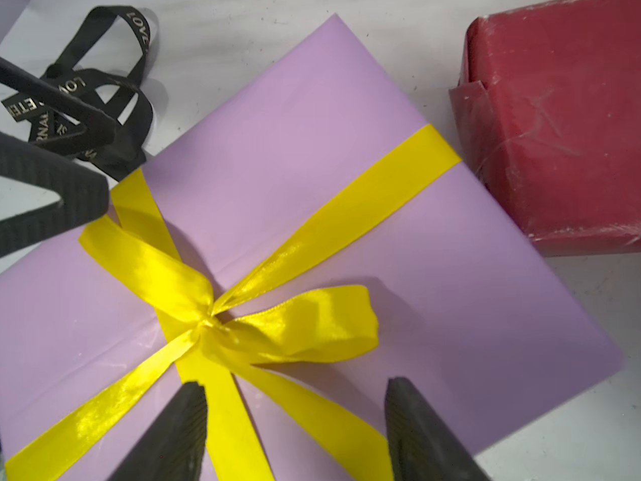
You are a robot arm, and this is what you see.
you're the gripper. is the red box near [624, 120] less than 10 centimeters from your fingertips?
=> No
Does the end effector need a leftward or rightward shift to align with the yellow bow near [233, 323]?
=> Compared with the jaws, the yellow bow near [233, 323] is off to the left.
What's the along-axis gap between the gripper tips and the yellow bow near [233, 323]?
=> Depth-wise, along the approach, the yellow bow near [233, 323] lies in front of the fingers by 0.037 meters.
